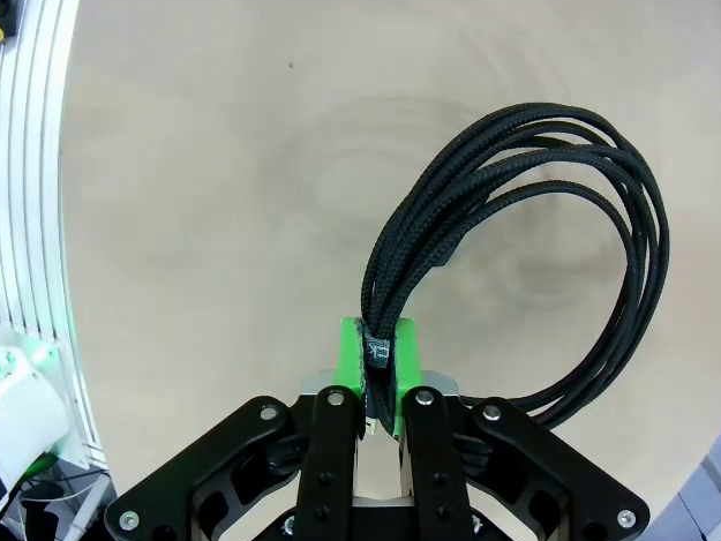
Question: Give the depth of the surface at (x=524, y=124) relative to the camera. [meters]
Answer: About 0.129 meters.

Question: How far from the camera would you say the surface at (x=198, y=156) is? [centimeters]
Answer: About 20.7 centimeters.

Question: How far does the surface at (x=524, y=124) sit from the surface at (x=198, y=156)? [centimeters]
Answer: About 16.2 centimeters.

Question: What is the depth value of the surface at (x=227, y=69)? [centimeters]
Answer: About 19.0 centimeters.

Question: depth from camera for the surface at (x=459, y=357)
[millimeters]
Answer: About 247 millimeters.

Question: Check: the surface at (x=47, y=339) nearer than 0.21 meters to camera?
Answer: No.

